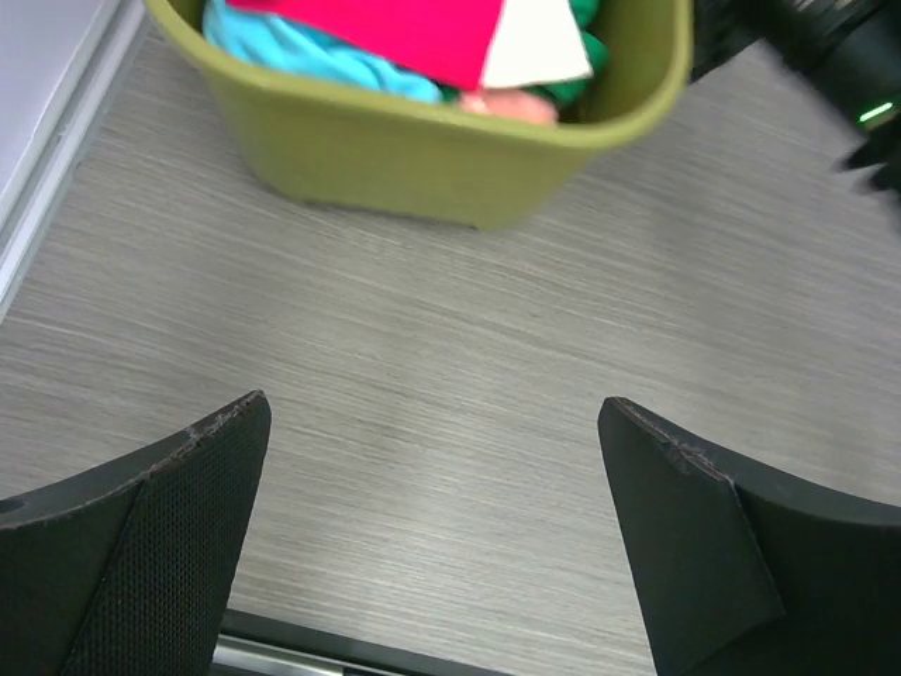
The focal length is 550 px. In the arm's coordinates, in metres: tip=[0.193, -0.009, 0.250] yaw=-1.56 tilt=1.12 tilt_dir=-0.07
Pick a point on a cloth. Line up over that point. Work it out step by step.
Cloth: at (271, 41)
Going straight down, the gripper lands at: (378, 448)
Error right in the image ≈ -0.073 m
Error up in the image ≈ 0.209 m
Image right, in the arm's axes = (cos(yaw), sin(yaw)) = (cos(-1.56), sin(-1.56)) = (0.011, -1.000)
Image up, in the arm's axes = (-sin(yaw), cos(yaw)) = (1.000, 0.011)
Move = error right × image right + error up × image up = -0.073 × (0.011, -1.000) + 0.209 × (1.000, 0.011) = (0.208, 0.075) m
Target = tip + move = (0.193, -0.009) + (0.208, 0.075) = (0.401, 0.066) m
Length of the move = √(0.208² + 0.075²) = 0.221 m
Lined up before moving (within 0.02 m)? 0.221 ≥ 0.02, so no
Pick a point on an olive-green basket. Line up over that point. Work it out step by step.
Olive-green basket: at (327, 141)
Going straight down, the gripper lands at: (378, 448)
Error right in the image ≈ -0.040 m
Error up in the image ≈ 0.156 m
Image right, in the arm's axes = (cos(yaw), sin(yaw)) = (cos(-1.56), sin(-1.56)) = (0.011, -1.000)
Image up, in the arm's axes = (-sin(yaw), cos(yaw)) = (1.000, 0.011)
Move = error right × image right + error up × image up = -0.040 × (0.011, -1.000) + 0.156 × (1.000, 0.011) = (0.156, 0.042) m
Target = tip + move = (0.193, -0.009) + (0.156, 0.042) = (0.349, 0.033) m
Length of the move = √(0.156² + 0.042²) = 0.162 m
Lined up before moving (within 0.02 m)? 0.162 ≥ 0.02, so no
